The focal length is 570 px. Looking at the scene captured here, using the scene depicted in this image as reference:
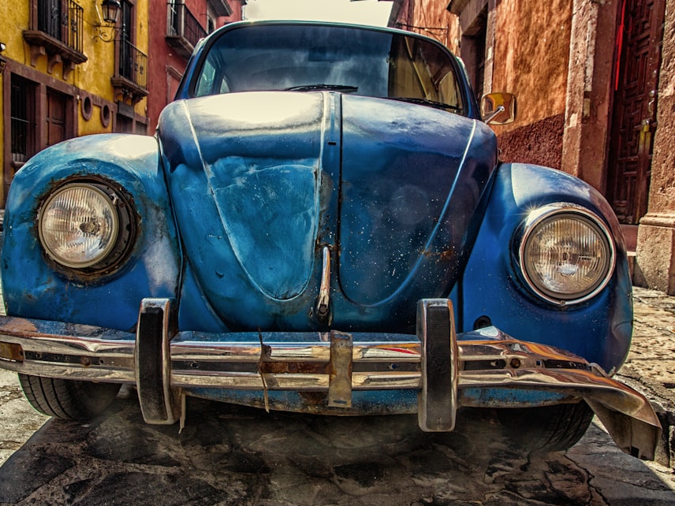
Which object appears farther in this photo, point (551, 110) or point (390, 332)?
point (551, 110)

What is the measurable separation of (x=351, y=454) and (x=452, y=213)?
2.88 ft

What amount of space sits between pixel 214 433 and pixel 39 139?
41.7 ft

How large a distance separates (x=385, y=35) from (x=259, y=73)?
699 mm

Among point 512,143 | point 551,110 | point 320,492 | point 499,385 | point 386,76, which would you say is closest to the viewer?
point 499,385

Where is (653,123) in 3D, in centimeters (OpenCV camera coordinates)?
(285, -117, 526)

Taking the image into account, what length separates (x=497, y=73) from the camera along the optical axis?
339 inches

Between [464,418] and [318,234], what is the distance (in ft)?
3.62

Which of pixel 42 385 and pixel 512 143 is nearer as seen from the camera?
pixel 42 385

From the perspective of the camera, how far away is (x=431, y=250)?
1761mm

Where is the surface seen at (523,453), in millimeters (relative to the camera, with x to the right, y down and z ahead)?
(654, 704, 2037)

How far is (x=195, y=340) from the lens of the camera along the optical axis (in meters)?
1.42

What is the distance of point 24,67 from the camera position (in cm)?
1166

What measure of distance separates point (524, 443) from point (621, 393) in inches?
25.7

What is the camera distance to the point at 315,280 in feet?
5.50

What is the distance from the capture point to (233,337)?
1.43m

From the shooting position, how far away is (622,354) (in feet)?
5.68

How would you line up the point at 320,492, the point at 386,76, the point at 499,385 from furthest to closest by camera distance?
the point at 386,76 → the point at 320,492 → the point at 499,385

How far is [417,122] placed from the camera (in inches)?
77.4

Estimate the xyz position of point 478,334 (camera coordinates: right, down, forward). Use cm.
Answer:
(37, 22, 154)

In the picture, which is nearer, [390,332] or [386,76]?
[390,332]

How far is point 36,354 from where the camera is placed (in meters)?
1.46

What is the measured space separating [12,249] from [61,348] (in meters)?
0.43
